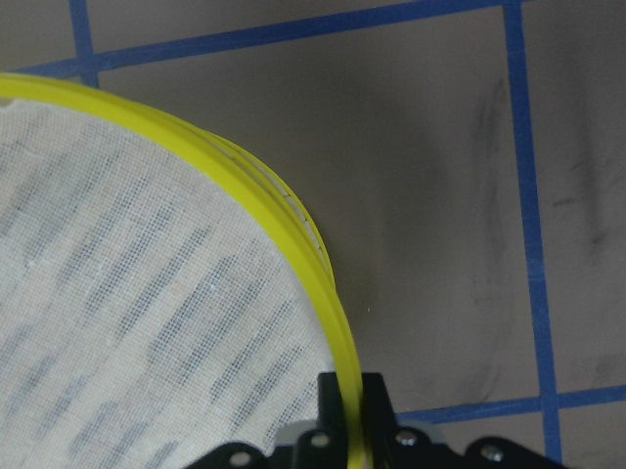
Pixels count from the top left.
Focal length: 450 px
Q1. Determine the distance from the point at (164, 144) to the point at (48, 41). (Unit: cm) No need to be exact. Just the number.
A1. 19

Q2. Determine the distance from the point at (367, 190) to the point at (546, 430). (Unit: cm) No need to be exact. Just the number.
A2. 18

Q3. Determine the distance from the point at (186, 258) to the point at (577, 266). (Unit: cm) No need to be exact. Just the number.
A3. 22

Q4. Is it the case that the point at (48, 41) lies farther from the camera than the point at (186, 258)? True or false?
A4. true

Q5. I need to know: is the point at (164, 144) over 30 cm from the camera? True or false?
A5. false

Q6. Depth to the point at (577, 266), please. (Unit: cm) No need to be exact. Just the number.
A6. 26

